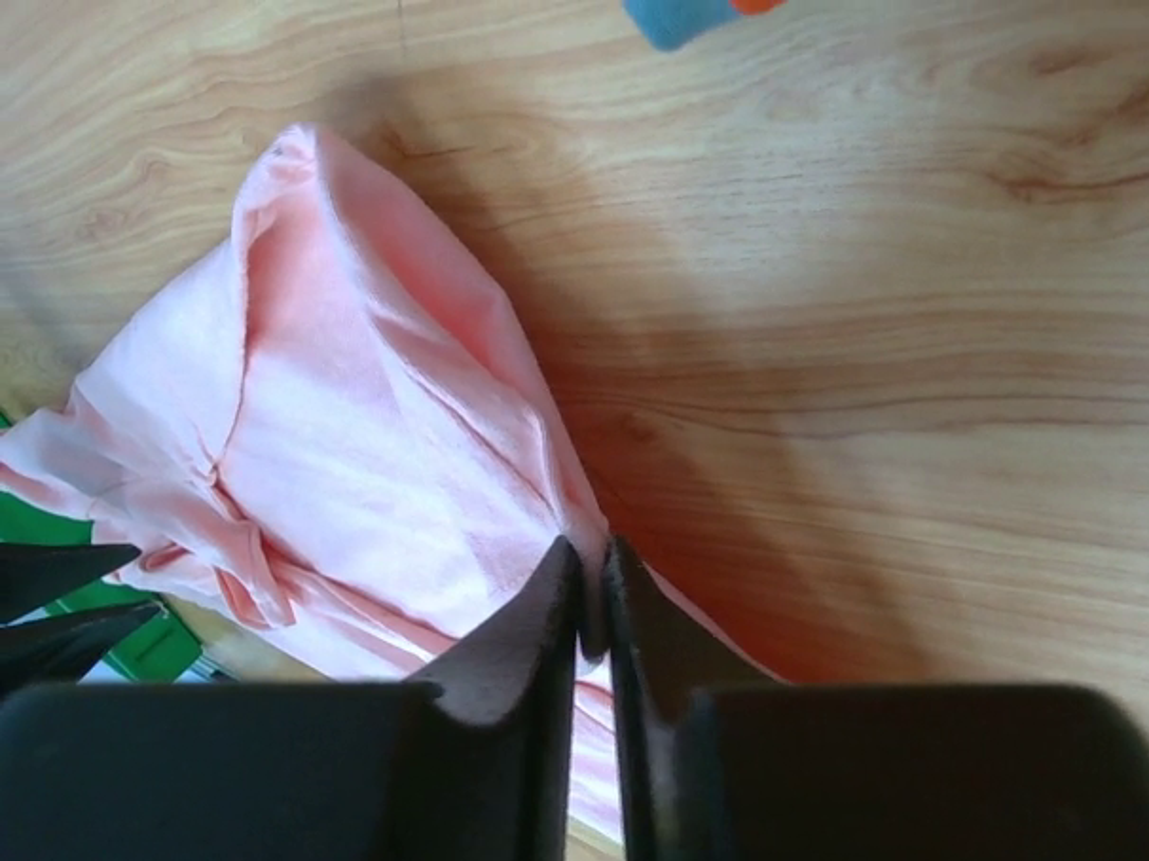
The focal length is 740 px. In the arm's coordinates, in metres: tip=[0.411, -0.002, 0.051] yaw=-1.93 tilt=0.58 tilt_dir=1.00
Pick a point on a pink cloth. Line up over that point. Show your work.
Pink cloth: pixel (323, 437)
Going straight down, the gripper lands at: (597, 547)
Offset right in the picture ≈ -0.131 m
Offset up in the picture ≈ -0.052 m (as if seen from straight overhead; perspective puts the point's pixel above the landing spot)
Picture right, in the arm's axes = (cos(yaw), sin(yaw)) = (cos(-1.93), sin(-1.93)) = (-0.352, -0.936)
Picture up, in the arm's axes = (-sin(yaw), cos(yaw)) = (0.936, -0.352)
Move = offset right × picture right + offset up × picture up = -0.131 × (-0.352, -0.936) + (-0.052) × (0.936, -0.352) = (-0.003, 0.141) m
Target = tip + move = (0.411, -0.002) + (-0.003, 0.141) = (0.408, 0.139) m
Length of the move = √((-0.003)² + 0.141²) = 0.141 m
Already lined up (within 0.02 m)? 0.141 ≥ 0.02, so no
